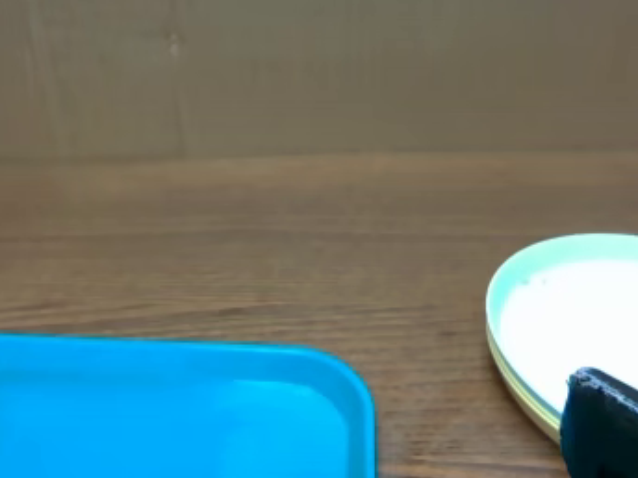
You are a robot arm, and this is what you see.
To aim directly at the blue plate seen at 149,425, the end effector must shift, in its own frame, down.
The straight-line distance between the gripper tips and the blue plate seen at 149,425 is 254 millimeters.
